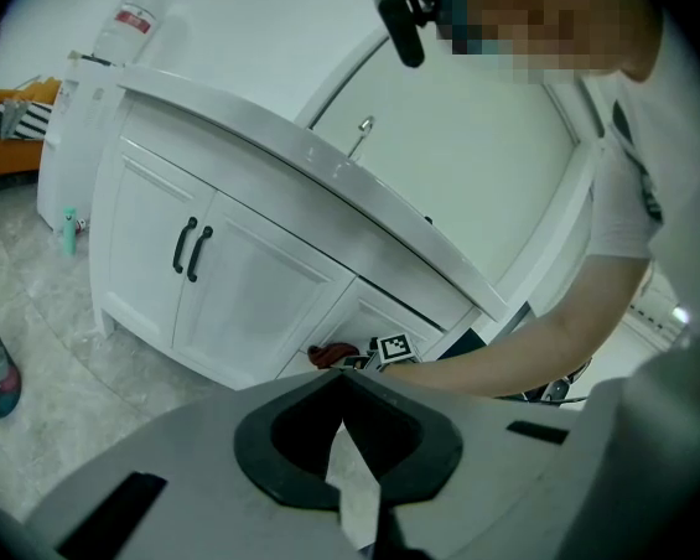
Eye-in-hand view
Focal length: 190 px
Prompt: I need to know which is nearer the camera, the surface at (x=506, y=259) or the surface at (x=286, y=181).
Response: The surface at (x=286, y=181)

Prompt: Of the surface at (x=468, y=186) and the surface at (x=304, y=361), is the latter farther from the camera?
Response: Nope

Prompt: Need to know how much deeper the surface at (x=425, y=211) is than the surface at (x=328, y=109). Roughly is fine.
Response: Around 22 cm

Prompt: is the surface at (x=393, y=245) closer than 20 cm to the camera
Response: Nope

